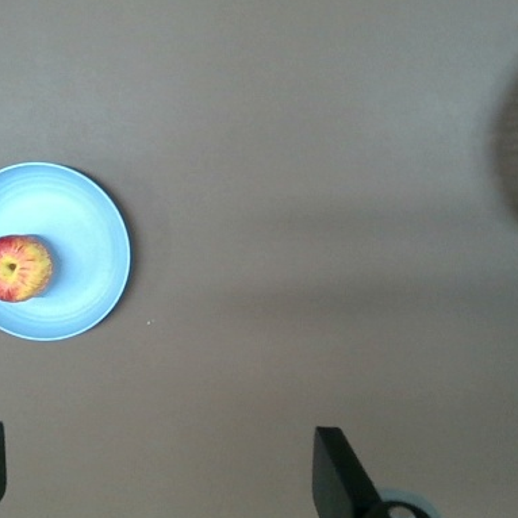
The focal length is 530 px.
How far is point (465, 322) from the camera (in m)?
0.610
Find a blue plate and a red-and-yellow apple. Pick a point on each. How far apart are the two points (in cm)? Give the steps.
Blue plate: pixel (43, 199), depth ≈ 58.2 cm
Red-and-yellow apple: pixel (16, 265), depth ≈ 54.2 cm
Gap across the image ≈ 7.5 cm
Depth gap = 58.2 − 54.2 = 4.0 cm
Straight-line distance = √(gap across the image² + depth gap²) = √(7.5² + 4.0²) = 8.5 cm
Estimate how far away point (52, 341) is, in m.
0.616
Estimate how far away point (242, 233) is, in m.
0.592
